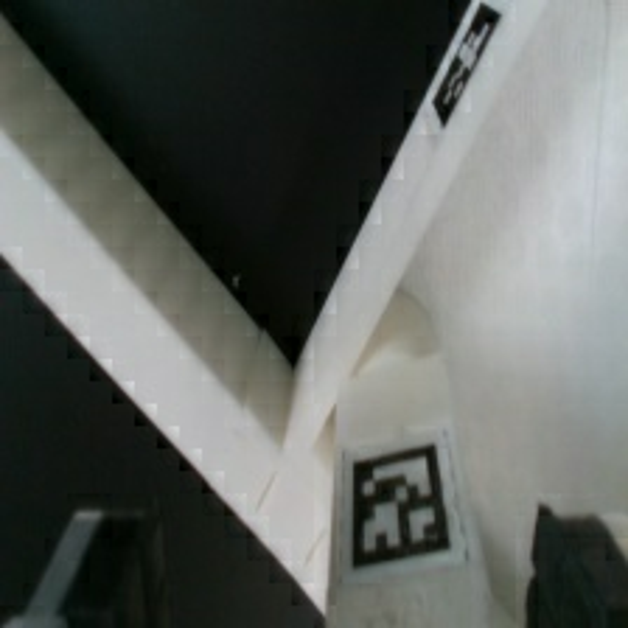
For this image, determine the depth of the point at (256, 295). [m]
0.157

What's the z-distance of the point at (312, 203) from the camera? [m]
0.148

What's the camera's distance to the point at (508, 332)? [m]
0.151

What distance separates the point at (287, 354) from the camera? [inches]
6.4

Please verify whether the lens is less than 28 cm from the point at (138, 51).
Yes.

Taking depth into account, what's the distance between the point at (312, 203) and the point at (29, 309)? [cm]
10.9

